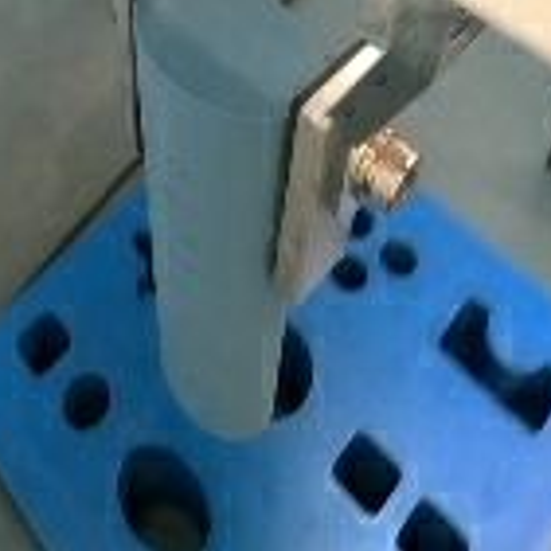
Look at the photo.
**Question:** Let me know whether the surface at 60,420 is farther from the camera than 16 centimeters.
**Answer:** Yes

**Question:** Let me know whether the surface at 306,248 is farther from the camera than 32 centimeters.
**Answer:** No

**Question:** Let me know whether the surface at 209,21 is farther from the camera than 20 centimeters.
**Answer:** No

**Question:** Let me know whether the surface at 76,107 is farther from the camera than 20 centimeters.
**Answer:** Yes

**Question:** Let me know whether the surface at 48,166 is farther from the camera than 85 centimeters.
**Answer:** No

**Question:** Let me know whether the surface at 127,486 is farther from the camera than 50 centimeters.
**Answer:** No

